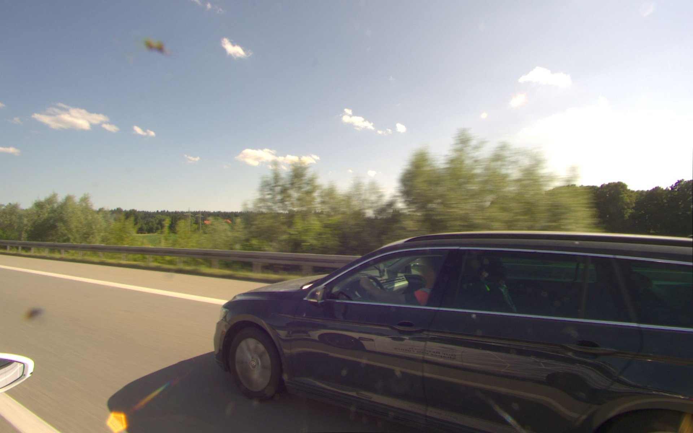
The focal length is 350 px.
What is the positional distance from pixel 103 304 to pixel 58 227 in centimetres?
3300

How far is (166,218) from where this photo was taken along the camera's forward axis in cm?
2504

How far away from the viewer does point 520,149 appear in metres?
14.6

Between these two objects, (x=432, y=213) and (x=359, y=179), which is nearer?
(x=432, y=213)

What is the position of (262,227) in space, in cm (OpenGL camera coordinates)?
(-440, -25, -1847)

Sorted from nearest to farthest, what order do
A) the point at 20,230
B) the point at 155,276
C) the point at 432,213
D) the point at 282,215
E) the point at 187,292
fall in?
the point at 187,292, the point at 155,276, the point at 432,213, the point at 282,215, the point at 20,230

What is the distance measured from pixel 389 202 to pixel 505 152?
206 inches

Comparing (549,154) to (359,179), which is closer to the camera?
(549,154)

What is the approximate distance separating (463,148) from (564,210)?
15.8 ft

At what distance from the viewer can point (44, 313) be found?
6.21 metres

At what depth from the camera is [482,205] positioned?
39.4 feet

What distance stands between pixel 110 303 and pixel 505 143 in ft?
47.6

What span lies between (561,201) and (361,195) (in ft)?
25.7

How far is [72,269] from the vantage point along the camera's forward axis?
12364mm

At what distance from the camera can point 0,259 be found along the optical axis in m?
16.4

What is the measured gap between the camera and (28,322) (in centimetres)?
562

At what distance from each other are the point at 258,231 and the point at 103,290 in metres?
8.80

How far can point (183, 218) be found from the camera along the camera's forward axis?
25.5m

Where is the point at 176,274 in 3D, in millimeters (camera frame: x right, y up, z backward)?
(-5314, -1545, -11032)

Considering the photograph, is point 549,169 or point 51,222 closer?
point 549,169

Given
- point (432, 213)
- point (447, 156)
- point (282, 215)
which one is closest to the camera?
point (432, 213)

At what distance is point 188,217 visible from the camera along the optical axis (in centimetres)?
2398

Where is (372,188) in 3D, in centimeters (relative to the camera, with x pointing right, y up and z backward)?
(116, 151, -1601)
